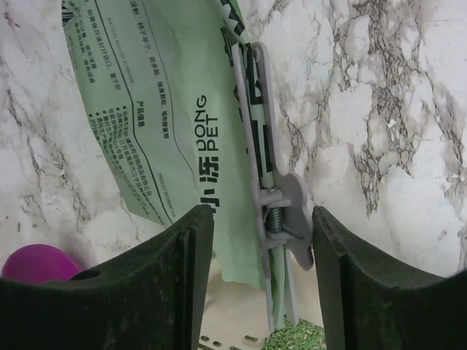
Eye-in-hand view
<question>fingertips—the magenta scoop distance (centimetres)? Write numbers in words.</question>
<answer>Twenty-two centimetres</answer>
